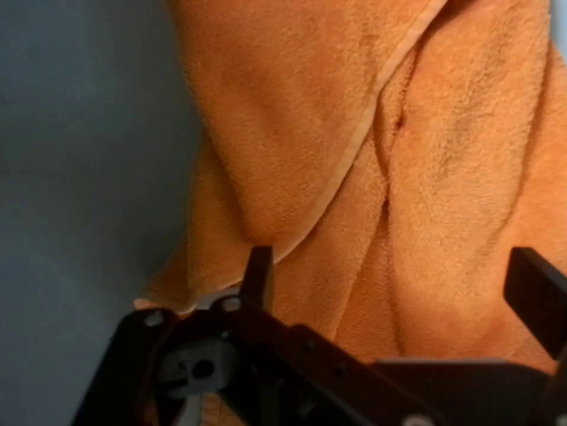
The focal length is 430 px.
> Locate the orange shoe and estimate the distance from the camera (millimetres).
Not in frame
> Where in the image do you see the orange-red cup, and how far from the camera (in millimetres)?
Not found
> Report the depth value at the spot at column 478, row 338. A rough figure will do.
Approximately 195 mm
> Find the orange towel. Give the pixel, then the depth in millimetres.
column 456, row 177, 191 mm
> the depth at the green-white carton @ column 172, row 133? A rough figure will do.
Not in this picture
